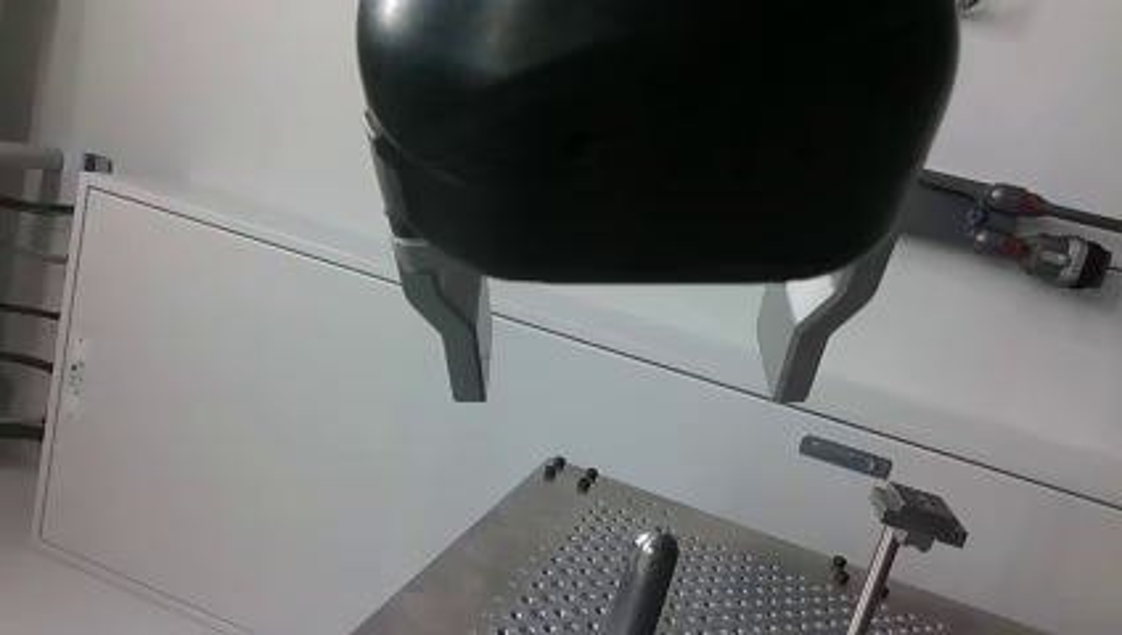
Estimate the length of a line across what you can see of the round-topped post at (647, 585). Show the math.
Actual size ≈ 1.0 cm
Endpoints: (624, 578), (664, 591)
Apparent size = √((664 − 624)² + (591 − 578)²) = 42 px
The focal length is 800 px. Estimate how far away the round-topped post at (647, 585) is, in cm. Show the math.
Depth = focal length × actual size ÷ apparent size = 800 × 1.0 ÷ 42 = 19.0 cm
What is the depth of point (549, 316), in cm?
120.3
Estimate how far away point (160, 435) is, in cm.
138.3
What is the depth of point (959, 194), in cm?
123.5
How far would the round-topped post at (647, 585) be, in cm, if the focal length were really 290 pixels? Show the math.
Depth = focal length × actual size ÷ apparent size = 290 × 1.0 ÷ 42 = 6.9 cm
